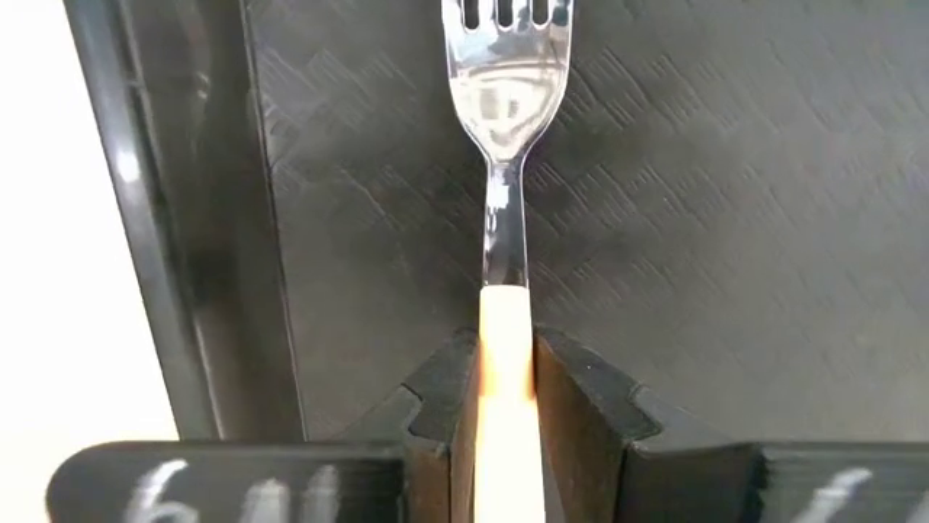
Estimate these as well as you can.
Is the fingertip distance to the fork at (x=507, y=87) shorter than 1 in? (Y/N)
N.
